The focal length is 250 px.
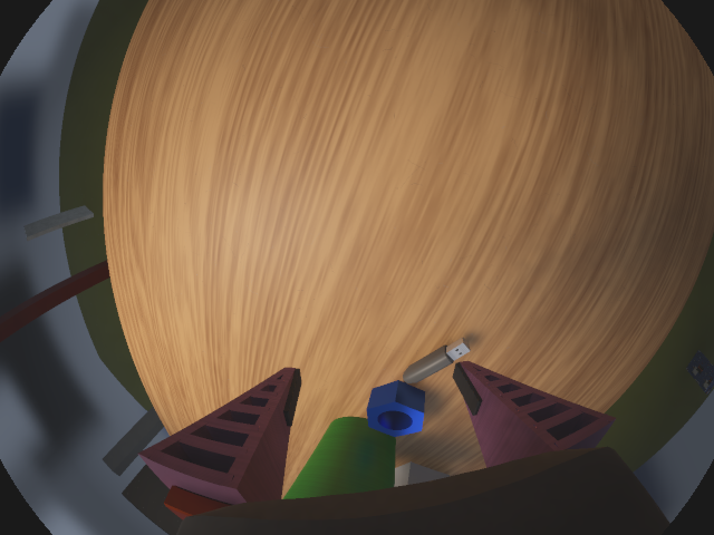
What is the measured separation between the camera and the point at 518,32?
70mm

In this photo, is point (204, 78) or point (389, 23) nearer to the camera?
point (389, 23)

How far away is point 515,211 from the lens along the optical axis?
0.11 meters

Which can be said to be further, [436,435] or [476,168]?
[436,435]

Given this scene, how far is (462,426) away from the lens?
166 millimetres

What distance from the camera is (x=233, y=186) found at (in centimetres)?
13.9

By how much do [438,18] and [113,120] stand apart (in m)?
0.32

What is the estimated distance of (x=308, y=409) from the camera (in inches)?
7.79

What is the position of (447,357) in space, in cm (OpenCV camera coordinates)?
(5.2, 5.1, 13.1)

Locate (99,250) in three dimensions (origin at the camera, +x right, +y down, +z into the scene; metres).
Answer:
(-2.427, -0.163, 1.488)

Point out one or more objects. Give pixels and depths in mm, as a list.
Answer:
- nut [396, 400]: 143 mm
- cup [347, 461]: 140 mm
- plug [435, 361]: 134 mm

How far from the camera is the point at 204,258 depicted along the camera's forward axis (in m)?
0.17

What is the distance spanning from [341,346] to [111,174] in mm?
305

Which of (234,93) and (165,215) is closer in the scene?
(234,93)

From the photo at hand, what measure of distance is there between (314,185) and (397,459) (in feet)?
0.85

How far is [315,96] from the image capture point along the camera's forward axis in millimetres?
110

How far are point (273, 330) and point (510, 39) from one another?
23.5 centimetres

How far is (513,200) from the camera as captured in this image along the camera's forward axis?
0.11 meters
